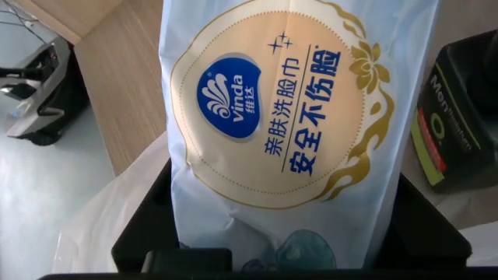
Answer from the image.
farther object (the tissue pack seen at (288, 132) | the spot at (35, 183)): The spot at (35, 183).
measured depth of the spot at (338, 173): 68 mm.
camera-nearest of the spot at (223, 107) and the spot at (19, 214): The spot at (223, 107).
